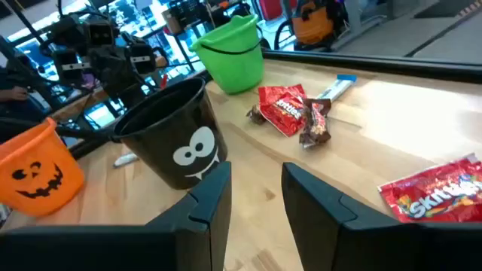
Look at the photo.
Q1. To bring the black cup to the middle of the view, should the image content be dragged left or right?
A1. right

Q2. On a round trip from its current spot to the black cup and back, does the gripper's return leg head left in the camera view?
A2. no

